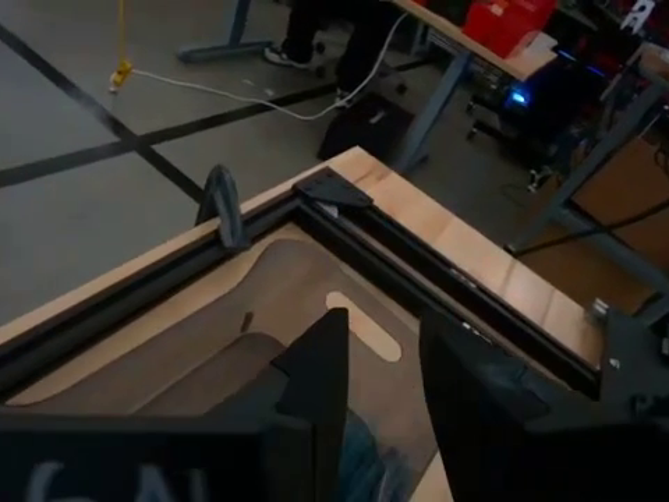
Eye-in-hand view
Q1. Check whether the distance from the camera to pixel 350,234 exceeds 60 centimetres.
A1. No.

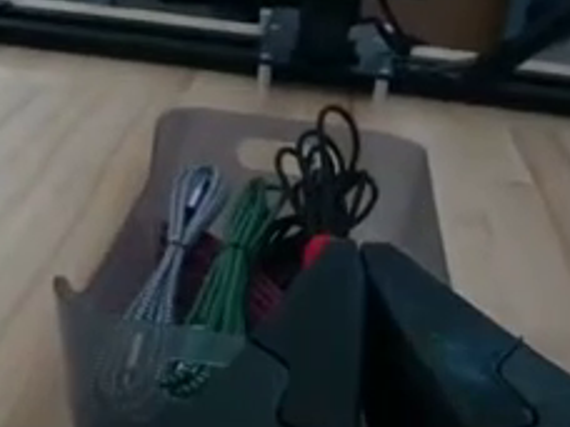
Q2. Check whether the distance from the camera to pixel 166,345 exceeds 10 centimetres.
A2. Yes.

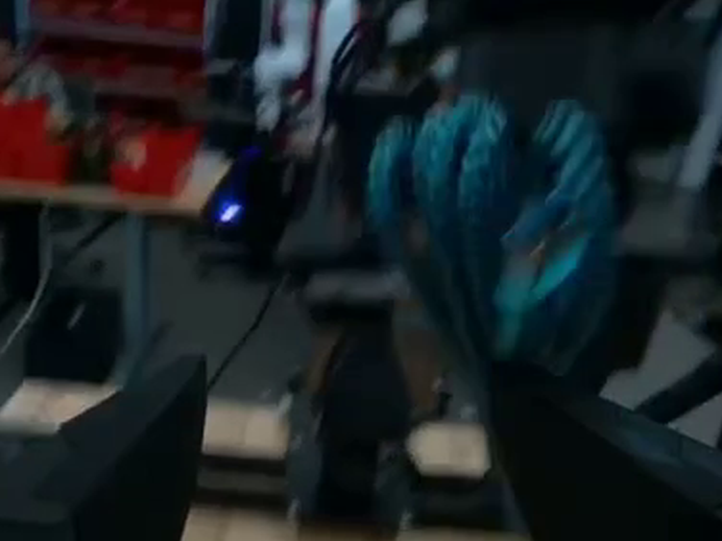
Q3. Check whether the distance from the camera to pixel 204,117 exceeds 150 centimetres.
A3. Yes.

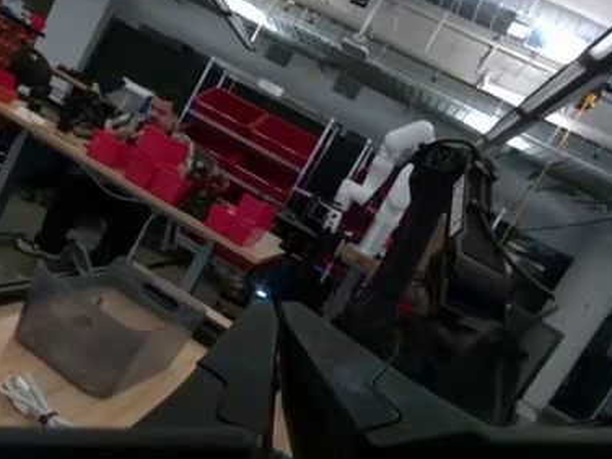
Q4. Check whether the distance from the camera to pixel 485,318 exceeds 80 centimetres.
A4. No.

